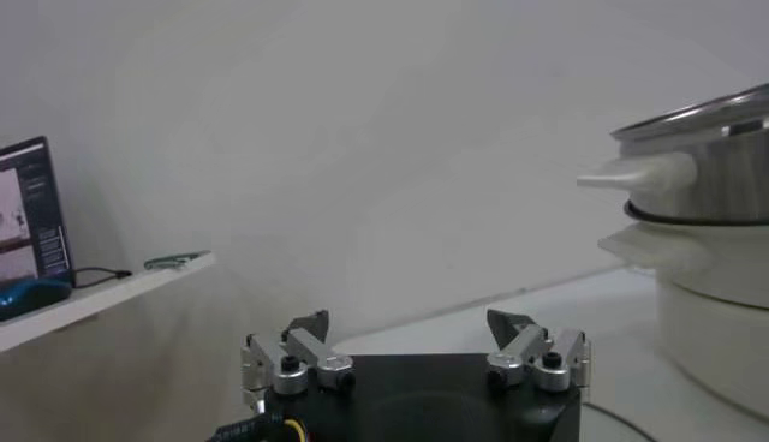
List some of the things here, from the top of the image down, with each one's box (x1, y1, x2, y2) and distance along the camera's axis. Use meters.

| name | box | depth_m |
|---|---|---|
| stainless steel steamer pot | [579, 84, 769, 226] | 0.247 |
| white electric cooking pot | [579, 85, 769, 418] | 0.255 |
| laptop | [0, 137, 73, 289] | 0.615 |
| green object | [144, 250, 210, 270] | 0.492 |
| blue computer mouse | [0, 279, 72, 321] | 0.389 |

